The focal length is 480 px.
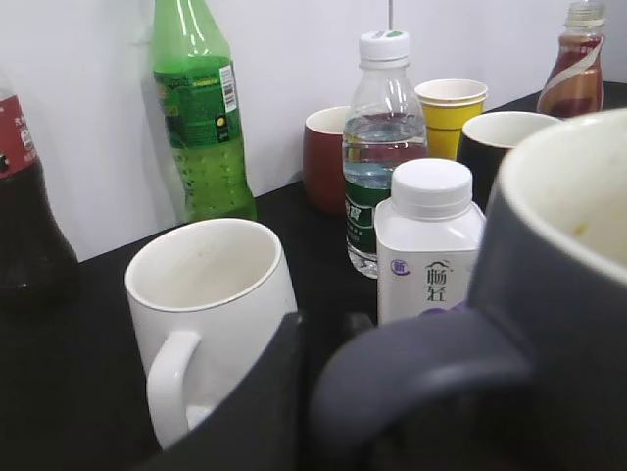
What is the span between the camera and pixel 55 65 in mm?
352

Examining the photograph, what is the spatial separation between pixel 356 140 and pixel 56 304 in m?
0.246

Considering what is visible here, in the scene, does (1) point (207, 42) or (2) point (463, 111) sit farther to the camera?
(2) point (463, 111)

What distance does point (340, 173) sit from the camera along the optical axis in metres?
0.406

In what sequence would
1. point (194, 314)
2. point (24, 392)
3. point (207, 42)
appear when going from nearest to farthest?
point (194, 314) → point (24, 392) → point (207, 42)

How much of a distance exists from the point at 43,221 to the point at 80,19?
0.485 ft

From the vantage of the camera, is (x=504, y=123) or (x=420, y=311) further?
(x=504, y=123)

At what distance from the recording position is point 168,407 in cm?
19.7

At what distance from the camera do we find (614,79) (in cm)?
75.5

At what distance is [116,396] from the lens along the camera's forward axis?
0.912 feet

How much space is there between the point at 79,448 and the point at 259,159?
0.295 metres

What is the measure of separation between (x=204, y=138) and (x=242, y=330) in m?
0.183

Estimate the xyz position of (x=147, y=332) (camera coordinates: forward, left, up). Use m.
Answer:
(0.227, 0.078, -0.053)

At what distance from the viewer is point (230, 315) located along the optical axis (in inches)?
8.61

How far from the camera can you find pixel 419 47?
55.6 cm

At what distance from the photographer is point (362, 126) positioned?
31.0cm

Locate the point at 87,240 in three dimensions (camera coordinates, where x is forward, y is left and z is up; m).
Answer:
(0.408, 0.190, -0.018)
